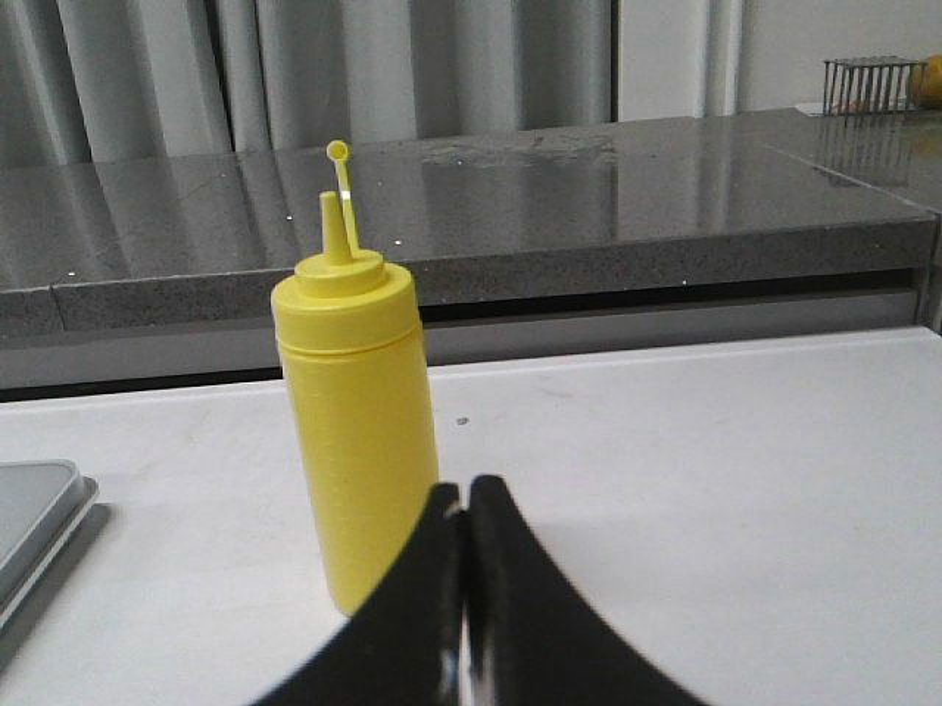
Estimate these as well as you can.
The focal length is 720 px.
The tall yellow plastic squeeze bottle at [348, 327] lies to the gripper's left.
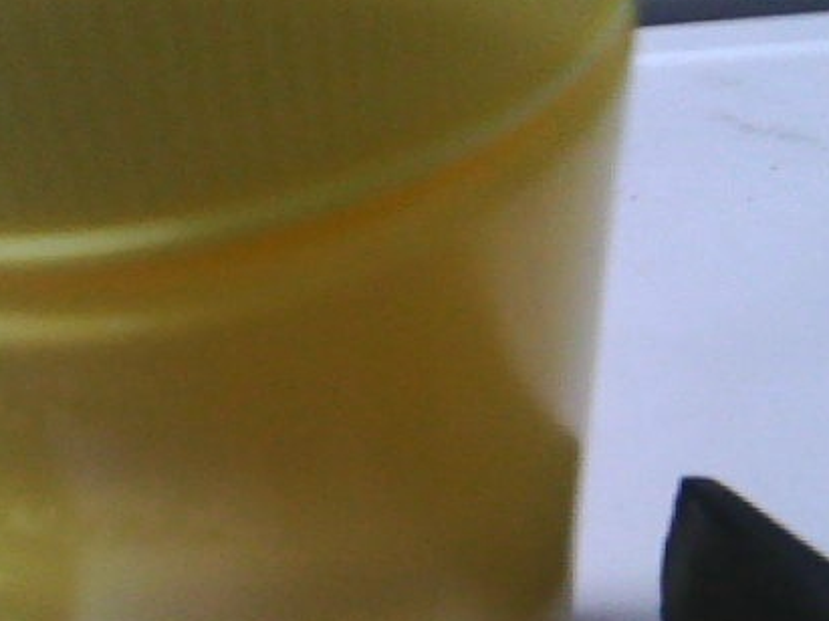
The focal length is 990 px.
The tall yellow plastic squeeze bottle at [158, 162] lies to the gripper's left.
